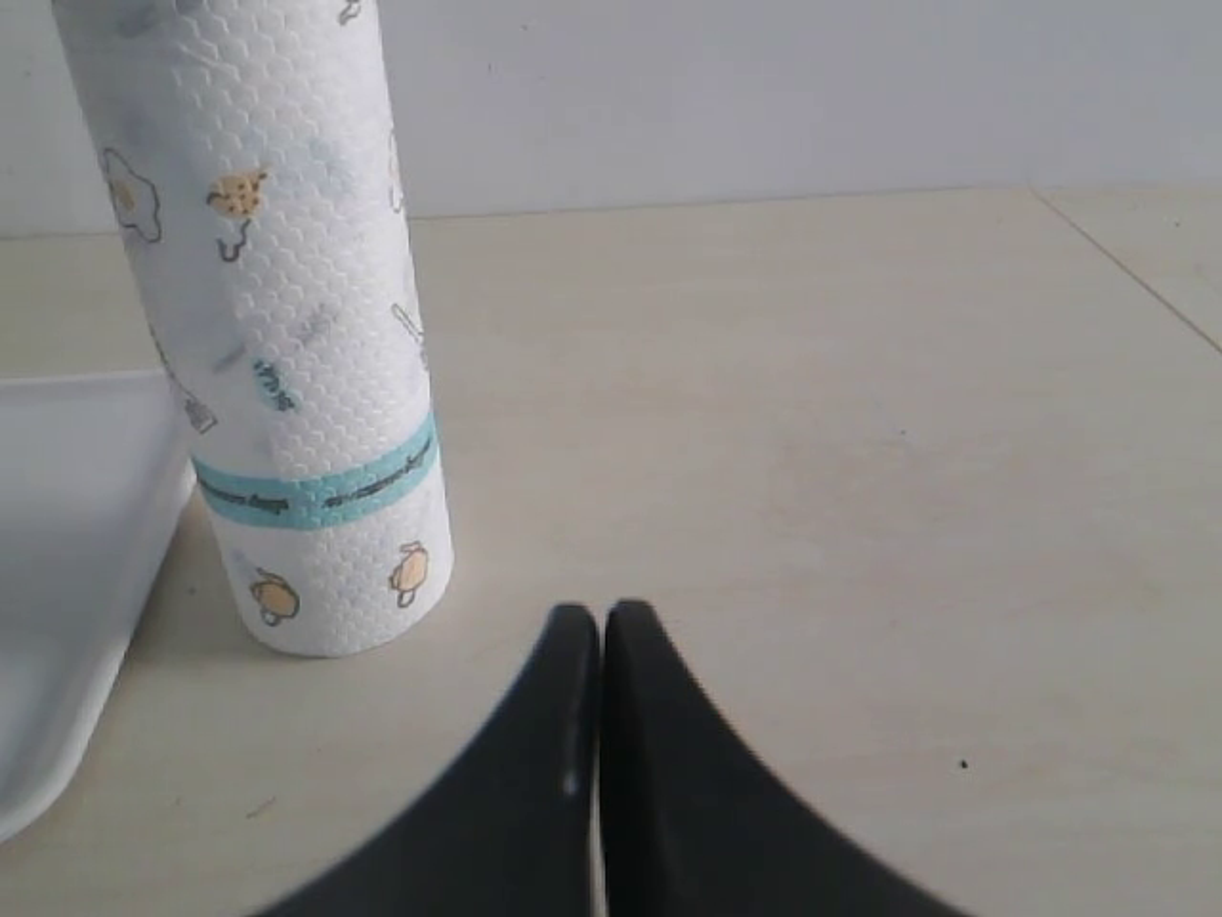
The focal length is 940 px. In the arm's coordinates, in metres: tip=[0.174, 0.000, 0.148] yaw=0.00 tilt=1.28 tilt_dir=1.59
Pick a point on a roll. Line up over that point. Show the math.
Roll: pixel (287, 344)
Going straight down, the gripper lands: below the picture
Gap right in the picture ≈ -0.093 m
Gap up in the picture ≈ 0.153 m
Picture right, in the arm's axes = (cos(yaw), sin(yaw)) = (cos(0.00), sin(0.00)) = (1.000, 0.000)
Picture up, in the arm's axes = (-sin(yaw), cos(yaw)) = (0.000, 1.000)
Move = gap right × picture right + gap up × picture up = -0.093 × (1.000, 0.000) + 0.153 × (0.000, 1.000) = (-0.093, 0.153) m
Target = tip + move = (0.174, 0.000) + (-0.093, 0.153) = (0.081, 0.153) m
Distance to move = √((-0.093)² + 0.153²) = 0.179 m
Already lined up (within 0.02 m)? 0.179 ≥ 0.02, so no
